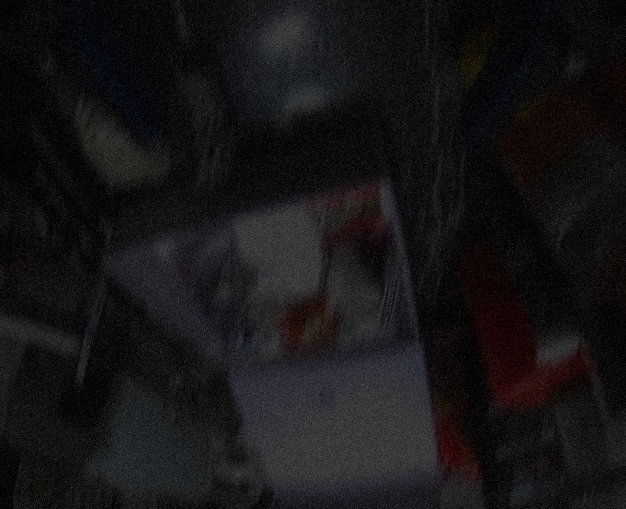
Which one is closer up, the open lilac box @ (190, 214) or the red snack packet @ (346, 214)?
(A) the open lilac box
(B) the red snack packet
(A)
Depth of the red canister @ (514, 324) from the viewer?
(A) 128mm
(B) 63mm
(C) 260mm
(C)
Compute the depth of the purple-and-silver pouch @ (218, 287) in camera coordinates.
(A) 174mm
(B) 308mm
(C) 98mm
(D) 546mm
(B)
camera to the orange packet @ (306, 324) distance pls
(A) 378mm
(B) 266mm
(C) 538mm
(A)
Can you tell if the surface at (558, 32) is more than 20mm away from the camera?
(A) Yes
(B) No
(A)
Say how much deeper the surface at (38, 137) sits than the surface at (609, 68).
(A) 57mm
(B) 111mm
(A)
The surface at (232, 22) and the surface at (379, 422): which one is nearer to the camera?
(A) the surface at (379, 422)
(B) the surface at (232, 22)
(B)
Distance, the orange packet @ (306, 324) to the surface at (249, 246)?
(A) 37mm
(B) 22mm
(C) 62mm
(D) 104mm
(D)
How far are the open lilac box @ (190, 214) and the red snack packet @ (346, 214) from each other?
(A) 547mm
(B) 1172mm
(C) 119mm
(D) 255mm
(C)
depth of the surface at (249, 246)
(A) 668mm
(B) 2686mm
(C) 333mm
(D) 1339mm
(C)
